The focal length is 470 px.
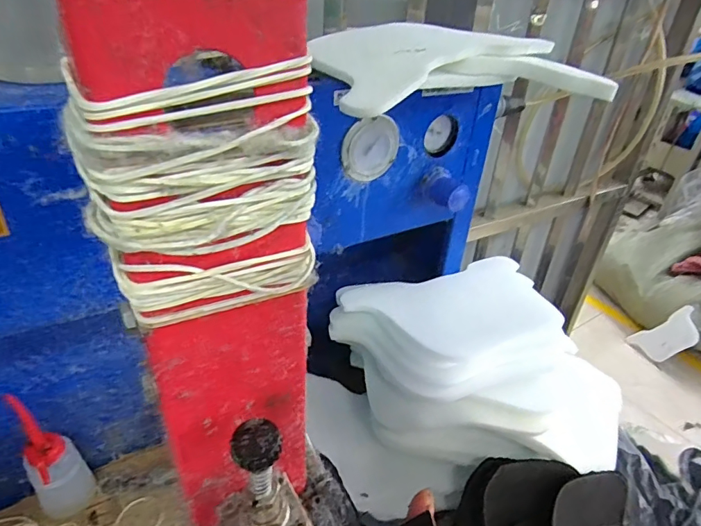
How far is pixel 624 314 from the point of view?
72.45 inches

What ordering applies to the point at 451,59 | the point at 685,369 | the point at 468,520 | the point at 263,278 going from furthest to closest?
the point at 685,369
the point at 468,520
the point at 451,59
the point at 263,278

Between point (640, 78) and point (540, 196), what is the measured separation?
0.798 ft

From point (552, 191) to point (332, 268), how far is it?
0.470 metres

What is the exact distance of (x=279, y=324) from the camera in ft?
0.580

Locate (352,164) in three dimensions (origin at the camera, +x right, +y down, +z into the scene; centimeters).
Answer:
(0.1, -8.4, 39.6)

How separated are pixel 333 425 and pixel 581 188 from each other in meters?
0.617

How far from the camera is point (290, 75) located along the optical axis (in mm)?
128

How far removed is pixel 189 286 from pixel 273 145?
0.052 m

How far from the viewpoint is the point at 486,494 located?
0.441 meters

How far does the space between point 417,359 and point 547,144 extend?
0.506m

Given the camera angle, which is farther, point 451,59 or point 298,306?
point 451,59

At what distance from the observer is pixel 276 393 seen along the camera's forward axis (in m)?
0.196

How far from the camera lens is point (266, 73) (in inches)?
4.90

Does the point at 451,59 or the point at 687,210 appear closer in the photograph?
the point at 451,59

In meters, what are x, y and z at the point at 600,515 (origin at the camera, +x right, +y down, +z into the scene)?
(0.249, 0.251, 0.466)

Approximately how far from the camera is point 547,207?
0.846m

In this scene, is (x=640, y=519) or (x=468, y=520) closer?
(x=468, y=520)

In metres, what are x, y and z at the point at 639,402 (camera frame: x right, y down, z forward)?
(0.931, 0.448, 1.508)

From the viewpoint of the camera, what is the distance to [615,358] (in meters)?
1.622

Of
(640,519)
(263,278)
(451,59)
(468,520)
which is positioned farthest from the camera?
(640,519)

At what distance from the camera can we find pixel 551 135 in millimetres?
765

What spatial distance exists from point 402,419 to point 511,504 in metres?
0.123
